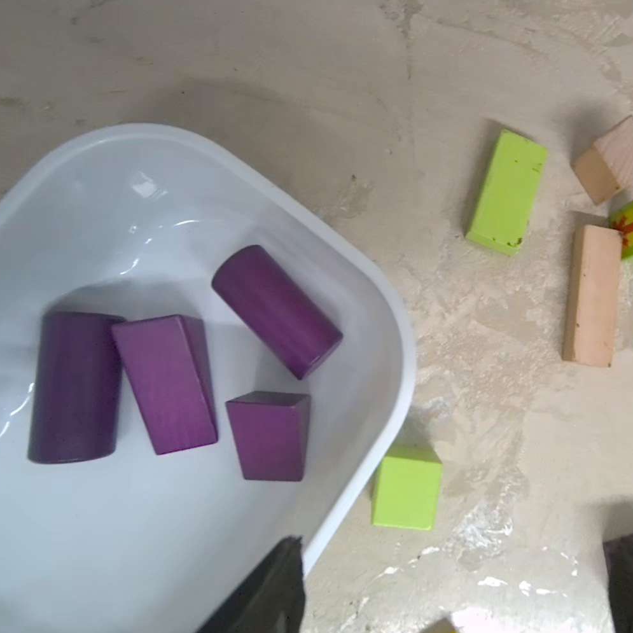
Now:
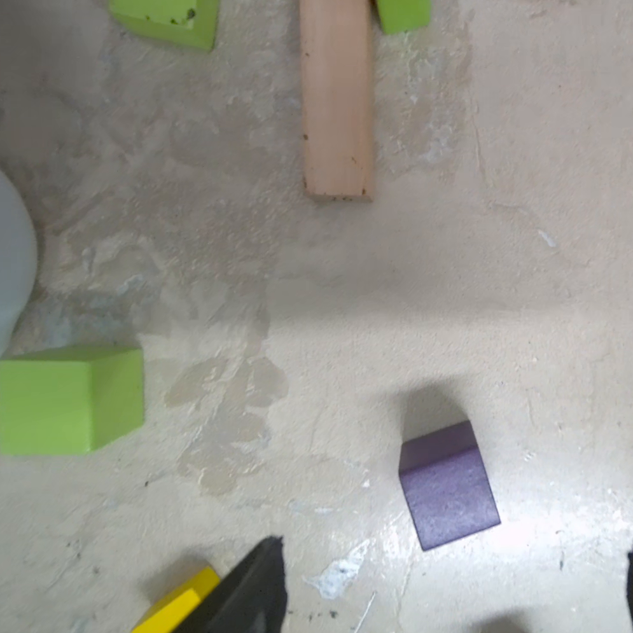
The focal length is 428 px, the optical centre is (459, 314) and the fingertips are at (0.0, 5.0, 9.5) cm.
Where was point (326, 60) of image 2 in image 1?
[595, 280]
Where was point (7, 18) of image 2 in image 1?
[386, 216]
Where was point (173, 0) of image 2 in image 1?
[511, 231]
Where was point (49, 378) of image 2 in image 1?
[417, 473]
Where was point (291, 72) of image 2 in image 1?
[558, 276]
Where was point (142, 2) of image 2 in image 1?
[492, 230]
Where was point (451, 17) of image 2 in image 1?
out of view
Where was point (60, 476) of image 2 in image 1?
[356, 545]
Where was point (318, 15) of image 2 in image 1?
[594, 253]
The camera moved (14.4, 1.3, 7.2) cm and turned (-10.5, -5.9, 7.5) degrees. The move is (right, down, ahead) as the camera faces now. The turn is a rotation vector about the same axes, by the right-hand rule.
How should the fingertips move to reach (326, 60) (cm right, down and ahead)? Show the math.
Match in image 1: (595, 280)
Lens distortion: small
With the camera's turn undone = (595, 280) rotated by (10.5, 5.9, -7.5) degrees = (640, 174)
Disparity in x = 640 - 326 = 314 px
Pixels from centre = 640 - 459 = 181 px
Depth = (focal length * move right - pixels from centre * move ahead) / disparity = (428 * 14.4 - 181 * 7.2) / 314 = (6163.2 - 1303.2) / 314 = 4860 / 314 = 15.5 cm
Right of the camera ≈ -4.8 cm
Down from the camera ≈ -8.6 cm
From the fingertips = (right, down, depth) - fingertips = (-4.8, -8.6, 15.5) - (0.0, 5.0, 9.5) = (-4.8, -13.6, 6.0) cm
Between the fingers? no
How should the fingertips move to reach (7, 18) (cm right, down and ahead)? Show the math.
Match in image 1: (386, 216)
Lens distortion: small
With the camera's turn undone = (386, 216) rotated by (10.5, 5.9, -7.5) degrees = (410, 139)
Disparity in x = 410 - 7 = 403 px
Pixels from centre = 410 - 459 = -49 px
Depth = (focal length * move right - pixels from centre * move ahead) / disparity = (428 * 14.4 - (-49) * 7.2) / 403 = (6163.2 - (-352.8)) / 403 = 6516 / 403 = 16.2 cm
Right of the camera ≈ -17.2 cm
Down from the camera ≈ -10.6 cm
From the fingertips = (right, down, depth) - fingertips = (-17.2, -10.6, 16.2) - (0.0, 5.0, 9.5) = (-17.2, -15.6, 6.7) cm
Between the fingers? no
